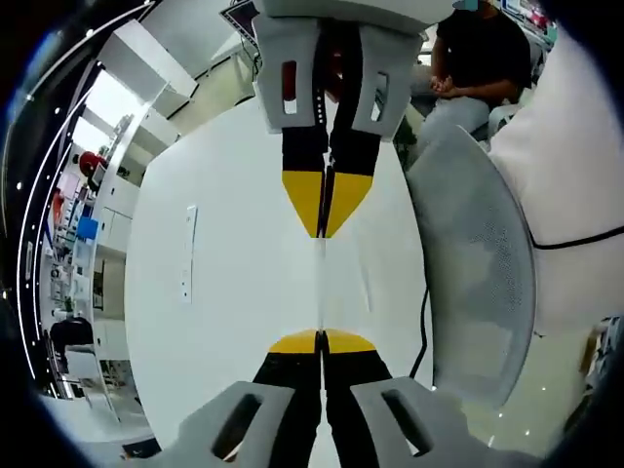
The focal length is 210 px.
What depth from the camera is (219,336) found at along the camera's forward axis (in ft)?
1.363

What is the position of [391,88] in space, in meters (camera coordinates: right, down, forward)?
(0.037, -0.073, 0.080)

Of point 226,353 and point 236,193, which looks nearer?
point 226,353

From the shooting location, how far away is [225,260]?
1.530 feet

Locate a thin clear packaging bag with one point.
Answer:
[320, 288]

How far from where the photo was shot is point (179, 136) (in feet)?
7.503

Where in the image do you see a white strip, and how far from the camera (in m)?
(185, 253), 0.522 m

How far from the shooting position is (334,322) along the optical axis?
0.353 metres

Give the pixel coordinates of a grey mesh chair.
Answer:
(478,273)

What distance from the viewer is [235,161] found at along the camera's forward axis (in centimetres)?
55.6

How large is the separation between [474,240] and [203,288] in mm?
596

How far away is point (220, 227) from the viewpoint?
50.0 cm

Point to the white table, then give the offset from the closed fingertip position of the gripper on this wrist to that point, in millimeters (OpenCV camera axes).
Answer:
(234, 292), offset (-189, 84, 310)

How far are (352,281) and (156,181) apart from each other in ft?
3.157

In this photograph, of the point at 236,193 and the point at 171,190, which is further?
the point at 171,190

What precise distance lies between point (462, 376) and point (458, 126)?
41.2 centimetres

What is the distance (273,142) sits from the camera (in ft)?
1.731

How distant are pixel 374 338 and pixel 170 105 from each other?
434.8cm

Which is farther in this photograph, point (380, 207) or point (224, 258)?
point (224, 258)

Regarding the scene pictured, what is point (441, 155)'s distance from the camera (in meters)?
0.288

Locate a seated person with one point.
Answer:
(478, 58)

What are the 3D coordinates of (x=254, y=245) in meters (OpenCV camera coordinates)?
(-0.141, 0.025, 0.450)
